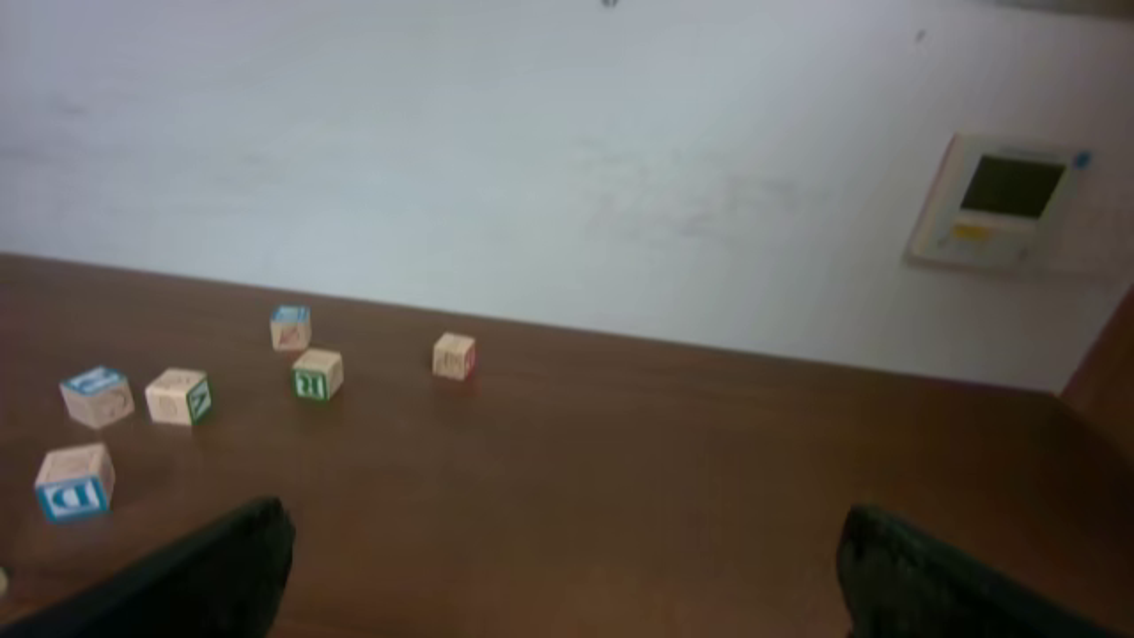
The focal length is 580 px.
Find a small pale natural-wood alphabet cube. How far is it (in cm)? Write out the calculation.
Location: (96, 390)
Opposite edges: (88, 373), (108, 422)
Apparent span = √((108 - 88)² + (422 - 373)²) = 53 px
Real span ≈ 4.0 cm
Depth = focal length × real span / apparent span = 580 × 4.0 / 53 = 43.8 cm
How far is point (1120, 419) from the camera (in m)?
0.599
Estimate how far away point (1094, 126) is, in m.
0.533
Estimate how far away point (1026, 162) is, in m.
0.541
